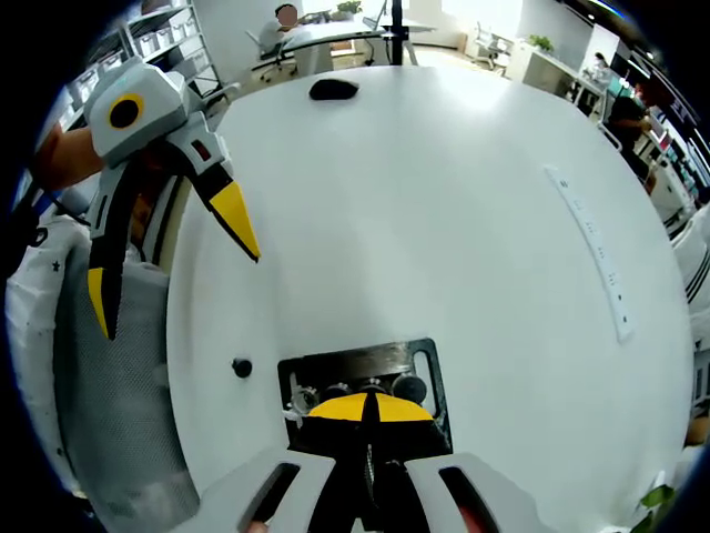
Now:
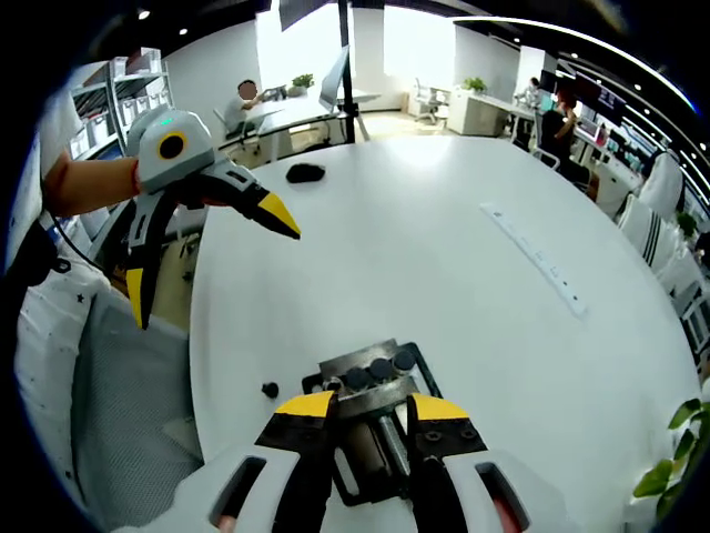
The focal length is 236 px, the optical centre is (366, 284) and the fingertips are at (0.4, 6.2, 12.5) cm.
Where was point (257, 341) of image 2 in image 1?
[237, 304]
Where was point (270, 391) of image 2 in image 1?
[241, 369]
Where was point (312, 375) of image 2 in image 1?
[289, 360]
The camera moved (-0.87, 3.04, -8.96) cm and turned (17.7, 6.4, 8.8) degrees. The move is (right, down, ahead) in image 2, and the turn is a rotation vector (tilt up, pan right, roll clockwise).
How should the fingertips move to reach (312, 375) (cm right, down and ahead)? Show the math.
In image 1: (289, 360)
Lens distortion: small
With the camera's turn undone = (289, 360) rotated by (-17.7, -6.4, -8.8) degrees = (263, 476)
Parallax in y = 476 − 375 = 101 px
Pixels from centre = 476 − 284 = 192 px
Depth = (focal length × move down − pixels from centre × move ahead) ÷ parallax = (236 × 3.04 − 192 × (-8.96)) ÷ 101 = (717.44 − (-1720.32)) ÷ 101 = 2437.76 ÷ 101 = 24.1 cm
Right of the camera ≈ -5.9 cm
Down from the camera ≈ 10.0 cm
Offset = (right, down, depth) − fingertips = (-5.9, 10.0, 24.1) − (0.4, 6.2, 12.5) = (-6.3, 3.8, 11.6) cm
Between the fingers? no
